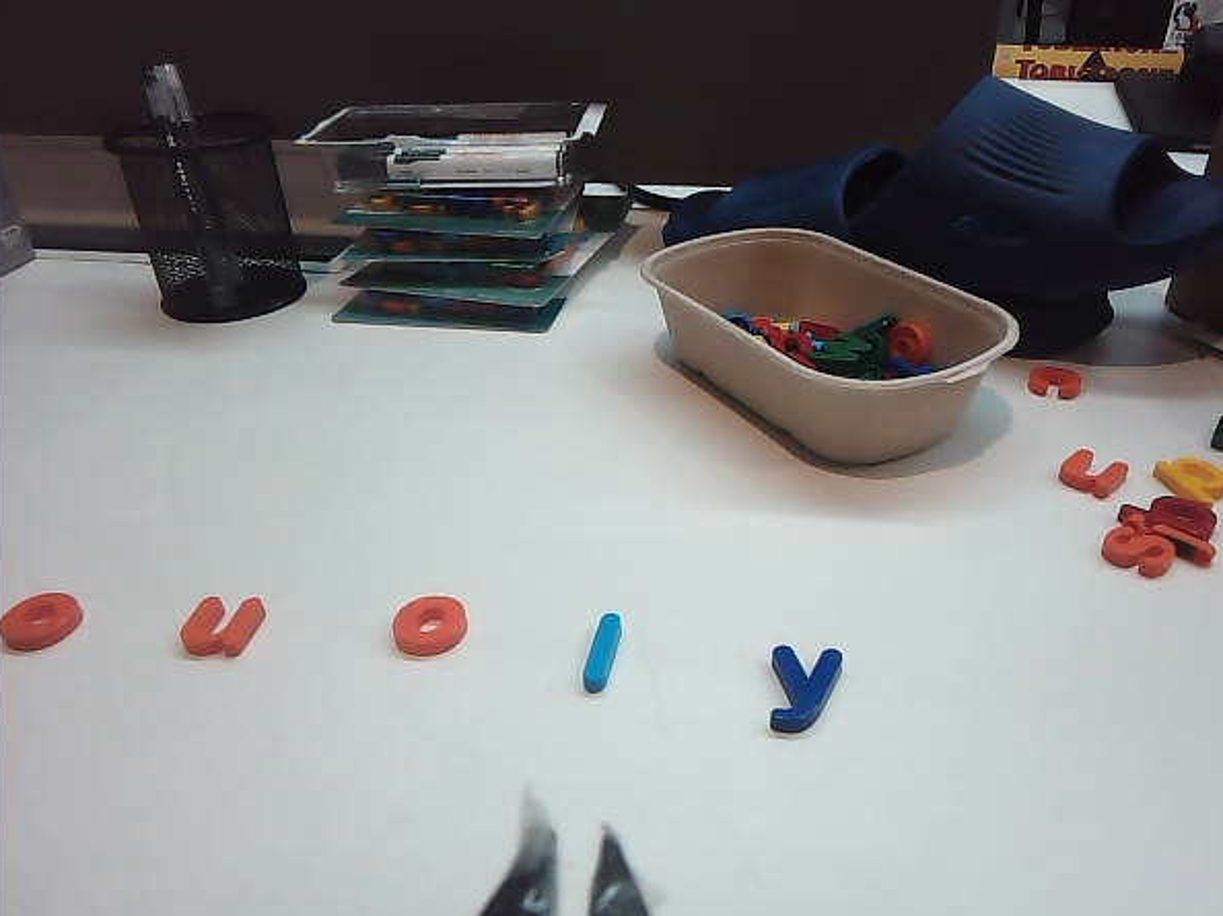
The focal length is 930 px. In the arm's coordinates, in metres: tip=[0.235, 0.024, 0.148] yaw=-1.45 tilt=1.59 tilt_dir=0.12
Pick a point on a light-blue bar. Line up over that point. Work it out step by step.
Light-blue bar: pixel (602, 651)
Going straight down, the gripper lands: below the image
Offset right in the image ≈ -0.017 m
Offset up in the image ≈ 0.173 m
Image right, in the arm's axes = (cos(yaw), sin(yaw)) = (cos(-1.45), sin(-1.45)) = (0.121, -0.993)
Image up, in the arm's axes = (-sin(yaw), cos(yaw)) = (0.993, 0.121)
Move = offset right × image right + offset up × image up = -0.017 × (0.121, -0.993) + 0.173 × (0.993, 0.121) = (0.170, 0.038) m
Target = tip + move = (0.235, 0.024) + (0.170, 0.038) = (0.405, 0.062) m
Length of the move = √(0.170² + 0.038²) = 0.174 m
Lined up to begin with (within 0.02 m)? 0.174 ≥ 0.02, so no
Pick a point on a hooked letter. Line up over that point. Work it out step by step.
Hooked letter: pixel (223, 626)
Going straight down, the gripper lands: below the image
Offset right in the image ≈ -0.149 m
Offset up in the image ≈ 0.189 m
Image right, in the arm's axes = (cos(yaw), sin(yaw)) = (cos(-1.45), sin(-1.45)) = (0.121, -0.993)
Image up, in the arm's axes = (-sin(yaw), cos(yaw)) = (0.993, 0.121)
Move = offset right × image right + offset up × image up = -0.149 × (0.121, -0.993) + 0.189 × (0.993, 0.121) = (0.170, 0.171) m
Target = tip + move = (0.235, 0.024) + (0.170, 0.171) = (0.405, 0.195) m
Length of the move = √(0.170² + 0.171²) = 0.241 m
Lined up to begin with (within 0.02 m)? 0.241 ≥ 0.02, so no
